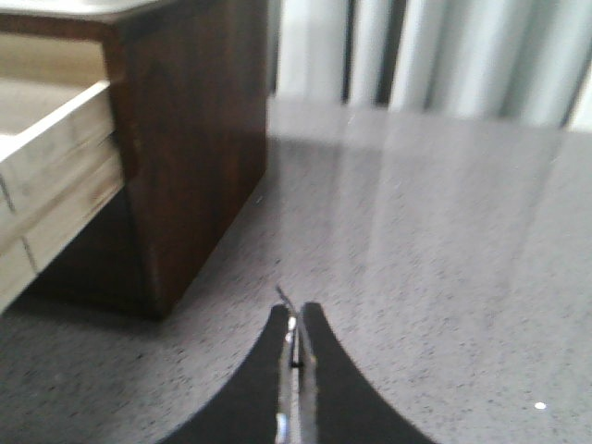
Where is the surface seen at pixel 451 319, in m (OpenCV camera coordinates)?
(0.115, 0.081, 0.344)

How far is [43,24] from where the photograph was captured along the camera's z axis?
235mm

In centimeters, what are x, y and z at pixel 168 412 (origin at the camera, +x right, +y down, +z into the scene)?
(-7.9, 12.0, 27.5)

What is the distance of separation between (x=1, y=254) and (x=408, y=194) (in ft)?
1.305

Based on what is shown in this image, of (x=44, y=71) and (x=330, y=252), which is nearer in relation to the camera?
(x=44, y=71)

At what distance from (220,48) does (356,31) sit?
0.376m

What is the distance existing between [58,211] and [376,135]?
1.585 feet

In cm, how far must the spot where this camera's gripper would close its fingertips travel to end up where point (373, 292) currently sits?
26.0

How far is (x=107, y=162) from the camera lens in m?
0.256

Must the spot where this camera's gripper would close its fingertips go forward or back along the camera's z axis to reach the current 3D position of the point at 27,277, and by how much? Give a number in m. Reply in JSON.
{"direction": "forward", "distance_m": 0.093}

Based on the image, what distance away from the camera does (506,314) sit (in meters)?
0.349

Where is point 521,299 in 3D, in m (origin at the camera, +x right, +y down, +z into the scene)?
(0.176, 0.069, 0.363)

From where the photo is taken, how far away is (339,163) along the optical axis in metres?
0.565

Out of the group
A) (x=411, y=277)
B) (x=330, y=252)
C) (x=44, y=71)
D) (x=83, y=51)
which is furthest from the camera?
(x=330, y=252)

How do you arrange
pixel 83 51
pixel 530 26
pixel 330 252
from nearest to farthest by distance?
pixel 83 51, pixel 330 252, pixel 530 26

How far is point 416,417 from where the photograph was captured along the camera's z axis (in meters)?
0.276

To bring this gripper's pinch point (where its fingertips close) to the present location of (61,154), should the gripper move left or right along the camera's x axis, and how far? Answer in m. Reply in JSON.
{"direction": "left", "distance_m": 0.115}

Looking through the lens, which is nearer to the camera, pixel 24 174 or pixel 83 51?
pixel 24 174

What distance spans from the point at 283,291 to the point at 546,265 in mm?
233

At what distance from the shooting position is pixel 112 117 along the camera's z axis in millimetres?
253

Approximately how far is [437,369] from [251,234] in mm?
205

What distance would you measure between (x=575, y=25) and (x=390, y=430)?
27.43 inches

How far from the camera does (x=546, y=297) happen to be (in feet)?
1.202

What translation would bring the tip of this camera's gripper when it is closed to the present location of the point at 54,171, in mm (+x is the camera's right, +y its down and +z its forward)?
(-117, -51, 99)

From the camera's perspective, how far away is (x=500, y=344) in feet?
1.066

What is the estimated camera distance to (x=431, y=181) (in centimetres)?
52.8

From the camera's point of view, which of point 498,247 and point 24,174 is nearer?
point 24,174
